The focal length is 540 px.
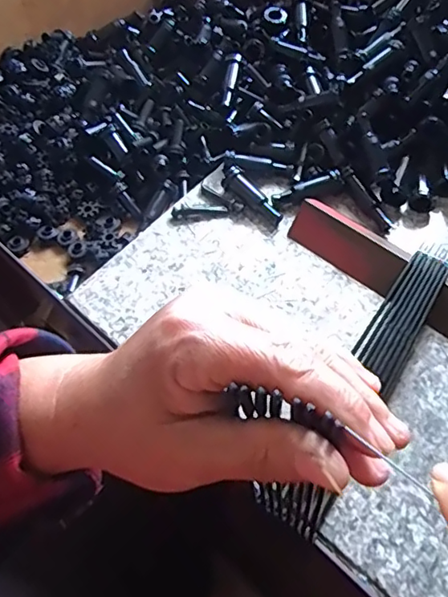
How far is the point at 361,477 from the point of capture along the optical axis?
7.94 inches

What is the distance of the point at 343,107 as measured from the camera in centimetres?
49.8

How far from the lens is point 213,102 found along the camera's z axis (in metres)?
0.546

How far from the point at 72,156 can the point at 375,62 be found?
315 millimetres

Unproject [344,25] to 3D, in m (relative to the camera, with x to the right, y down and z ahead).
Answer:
(0.131, -0.296, 0.532)

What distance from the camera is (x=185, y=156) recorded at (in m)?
0.537

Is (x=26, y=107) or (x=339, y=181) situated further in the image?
(x=26, y=107)

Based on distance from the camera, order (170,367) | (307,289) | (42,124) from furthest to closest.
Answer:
(42,124)
(307,289)
(170,367)

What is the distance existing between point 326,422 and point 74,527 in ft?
1.730

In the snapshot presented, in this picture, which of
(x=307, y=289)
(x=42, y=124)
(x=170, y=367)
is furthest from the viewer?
(x=42, y=124)

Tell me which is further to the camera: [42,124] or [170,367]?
[42,124]

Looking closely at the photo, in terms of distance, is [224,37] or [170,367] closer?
[170,367]

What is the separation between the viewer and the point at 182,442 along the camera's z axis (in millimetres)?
198

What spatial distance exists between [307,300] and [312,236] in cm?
6.1

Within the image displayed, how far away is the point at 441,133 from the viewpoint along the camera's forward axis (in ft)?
1.585

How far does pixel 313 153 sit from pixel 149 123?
0.181 meters

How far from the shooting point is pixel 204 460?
0.651ft

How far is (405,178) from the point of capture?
496 millimetres

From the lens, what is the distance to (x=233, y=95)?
531 millimetres

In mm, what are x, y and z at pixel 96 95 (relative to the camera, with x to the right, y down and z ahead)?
(-134, -214, 538)

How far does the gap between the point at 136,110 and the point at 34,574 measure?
0.484 m

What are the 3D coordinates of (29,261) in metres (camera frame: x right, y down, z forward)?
(-0.181, -0.038, 0.515)

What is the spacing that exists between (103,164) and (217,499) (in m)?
0.385
